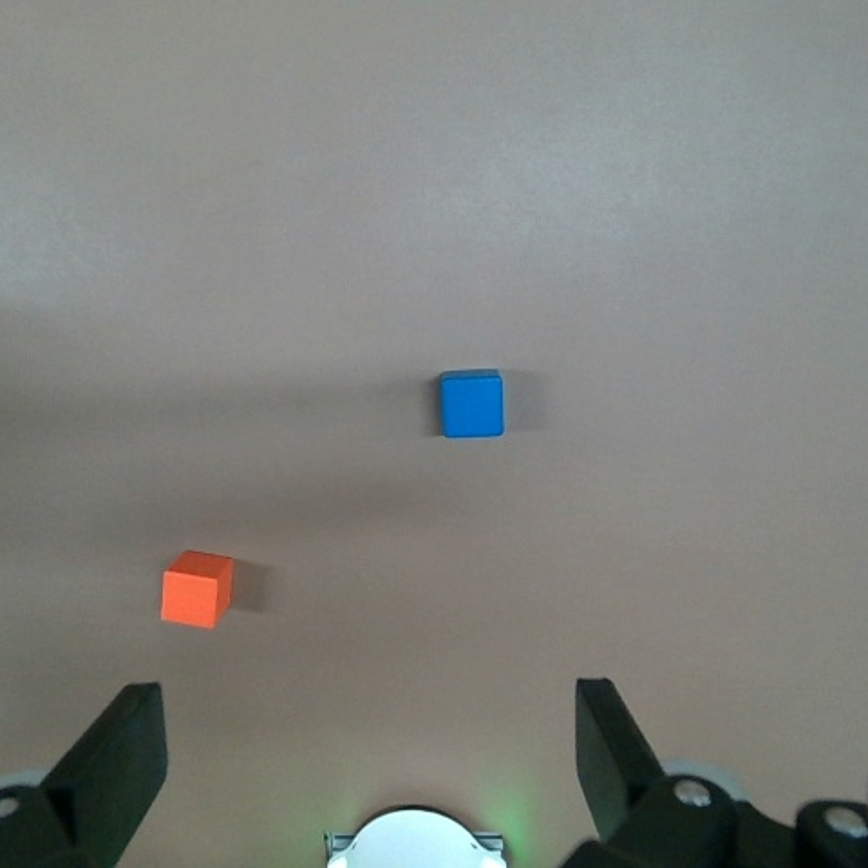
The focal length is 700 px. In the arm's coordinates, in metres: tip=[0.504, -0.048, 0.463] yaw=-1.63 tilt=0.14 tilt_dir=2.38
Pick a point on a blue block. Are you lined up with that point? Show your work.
Blue block: pixel (471, 393)
Spot straight below the gripper: (444, 396)
Gap right in the image ≈ 0.022 m
Gap up in the image ≈ 0.003 m
Image right, in the arm's axes = (cos(yaw), sin(yaw)) = (cos(-1.63), sin(-1.63)) = (-0.059, -0.998)
Image up, in the arm's axes = (-sin(yaw), cos(yaw)) = (0.998, -0.059)
Move = gap right · image right + gap up · image up = 0.022 · (-0.059, -0.998) + 0.003 · (0.998, -0.059) = (0.002, -0.022) m
Goal = tip + move = (0.504, -0.048) + (0.002, -0.022) = (0.506, -0.070) m
Distance to move = √(0.002² + (-0.022)²) = 0.022 m
Lined up (within 0.02 m)? 0.022 ≥ 0.02, so no
